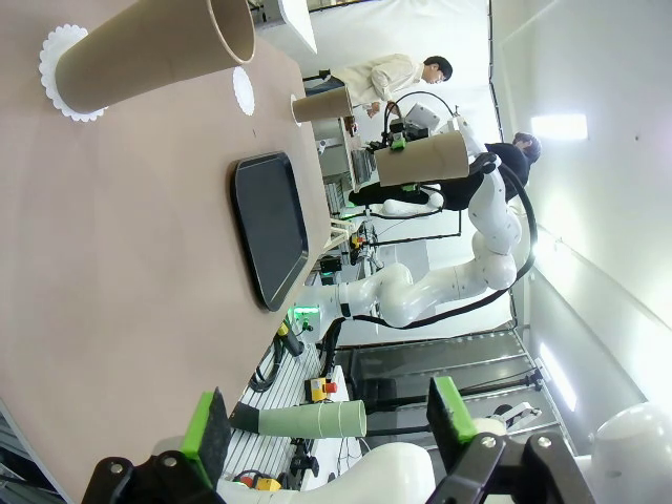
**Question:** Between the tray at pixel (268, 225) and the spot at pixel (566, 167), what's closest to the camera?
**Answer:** tray at pixel (268, 225)

